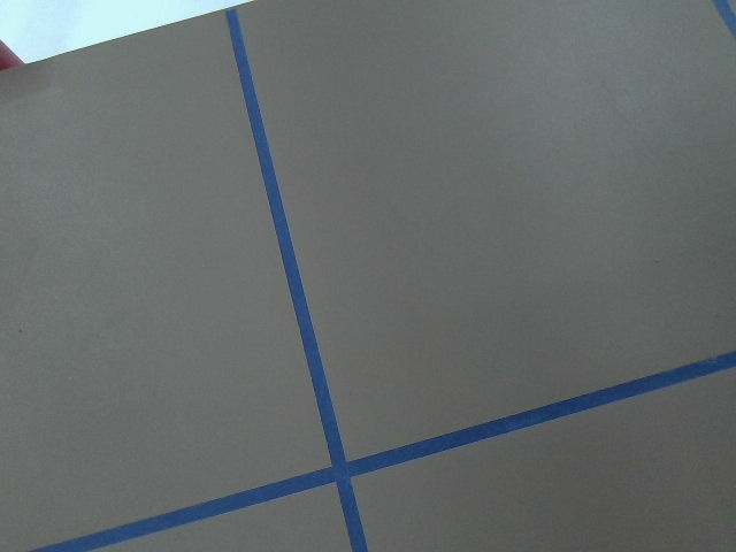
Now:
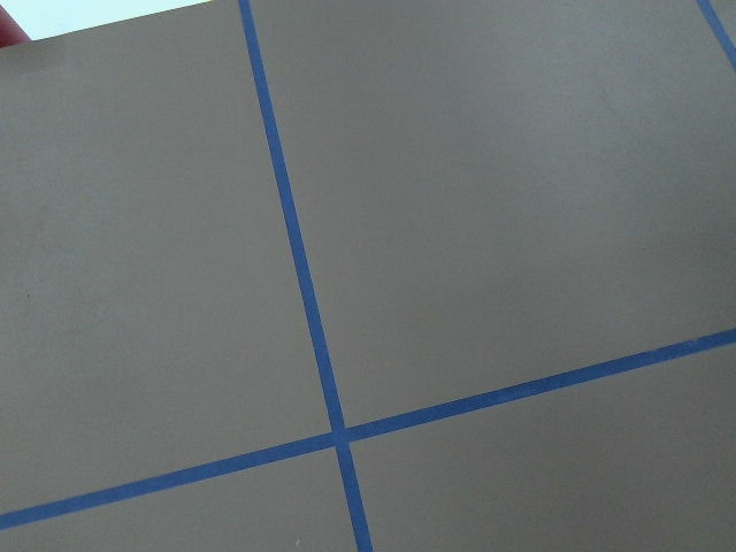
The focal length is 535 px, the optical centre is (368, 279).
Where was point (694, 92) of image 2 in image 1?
[707, 91]
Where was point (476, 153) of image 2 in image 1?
[476, 166]
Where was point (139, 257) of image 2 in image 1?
[131, 287]
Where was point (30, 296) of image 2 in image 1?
[22, 331]
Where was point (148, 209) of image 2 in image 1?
[139, 237]
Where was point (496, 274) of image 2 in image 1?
[500, 294]
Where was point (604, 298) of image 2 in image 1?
[616, 316]
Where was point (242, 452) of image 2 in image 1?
[240, 489]
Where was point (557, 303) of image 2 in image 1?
[565, 323]
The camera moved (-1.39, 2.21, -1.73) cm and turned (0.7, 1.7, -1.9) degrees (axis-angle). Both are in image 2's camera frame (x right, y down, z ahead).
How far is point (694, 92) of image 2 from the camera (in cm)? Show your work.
Match in image 1: (707, 91)
Lens distortion: small
Corrected for the turn = (707, 91) rotated by (-0.7, -1.7, 1.9) degrees = (690, 112)
Shift in y = 112 - 92 = 20 px
Pixels from centre = 112 - 279 = -167 px
Depth = (focal length * move down - pixels from centre * move ahead) / shift = (535 * 2.21 - (-167) * (-1.73)) / 20 = (1182.35 - 288.91) / 20 = 893.44 / 20 = 44.7 cm
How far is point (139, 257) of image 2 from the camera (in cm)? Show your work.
Match in image 1: (131, 287)
Lens distortion: small
Corrected for the turn = (131, 287) rotated by (-0.7, -1.7, 1.9) degrees = (111, 285)
Shift in x = 111 - 139 = -28 px
Pixels from centre = 111 - 368 = -257 px
Depth = (focal length * move right - pixels from centre * move ahead) / shift = (535 * (-1.39) - (-257) * (-1.73)) / (-28) = (-743.65 - 444.61) / (-28) = -1188.26 / (-28) = 42.4 cm
